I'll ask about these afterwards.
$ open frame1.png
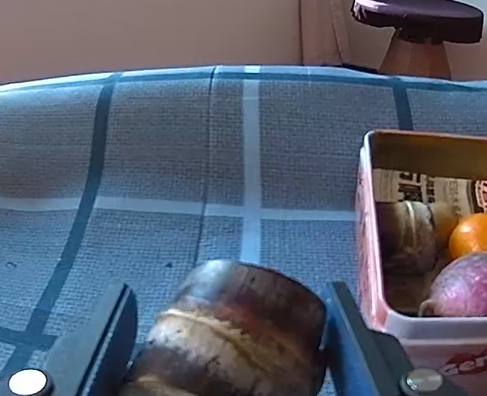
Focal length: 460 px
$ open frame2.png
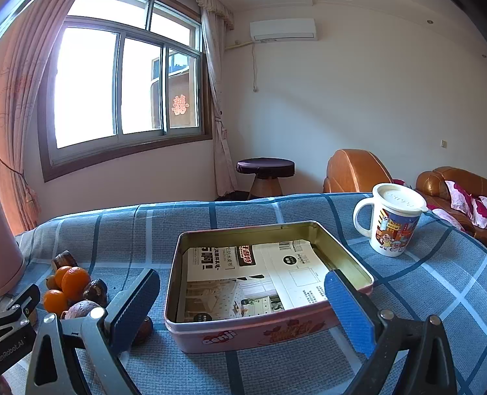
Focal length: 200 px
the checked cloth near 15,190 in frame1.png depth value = 29.3 cm
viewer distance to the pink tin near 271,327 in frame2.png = 13.7 cm
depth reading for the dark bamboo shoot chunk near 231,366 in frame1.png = 8.5 cm
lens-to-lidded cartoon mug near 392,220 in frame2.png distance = 23.3 cm
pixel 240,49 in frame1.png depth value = 190.1 cm
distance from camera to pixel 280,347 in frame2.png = 14.4 cm
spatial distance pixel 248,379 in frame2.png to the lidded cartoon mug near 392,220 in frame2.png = 27.3 cm
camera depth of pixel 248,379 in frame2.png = 11.2 cm
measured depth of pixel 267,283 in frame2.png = 22.7 cm
